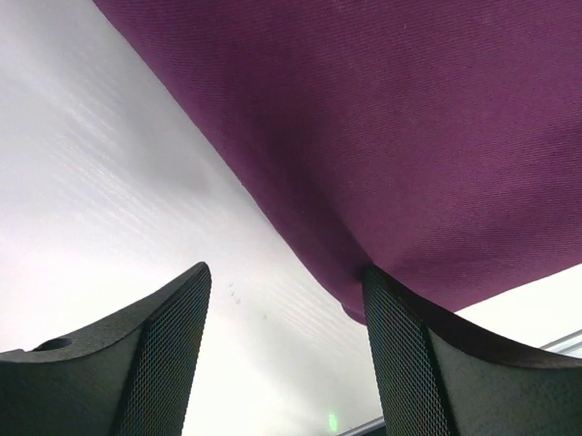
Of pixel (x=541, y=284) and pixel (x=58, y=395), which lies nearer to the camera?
Pixel (x=58, y=395).

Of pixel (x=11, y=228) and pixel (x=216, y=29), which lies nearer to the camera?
Pixel (x=216, y=29).

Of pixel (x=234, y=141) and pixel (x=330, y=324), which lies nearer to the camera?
Pixel (x=234, y=141).

